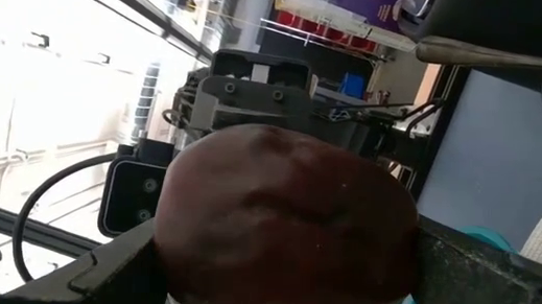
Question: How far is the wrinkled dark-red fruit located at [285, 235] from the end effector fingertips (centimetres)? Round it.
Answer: 3 centimetres

